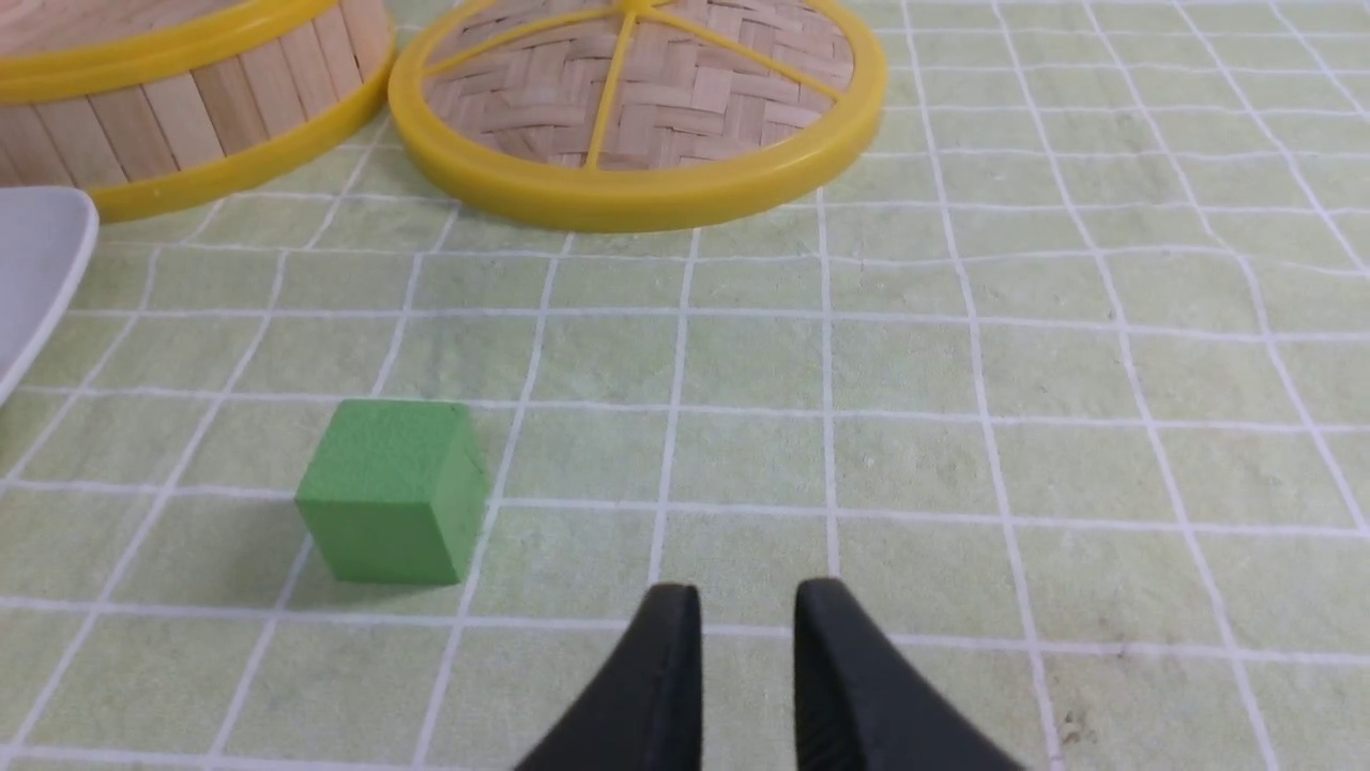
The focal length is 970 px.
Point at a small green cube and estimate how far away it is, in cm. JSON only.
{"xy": [391, 489], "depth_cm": 23.6}
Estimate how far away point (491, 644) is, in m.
0.245
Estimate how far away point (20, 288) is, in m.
0.340
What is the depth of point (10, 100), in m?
0.343
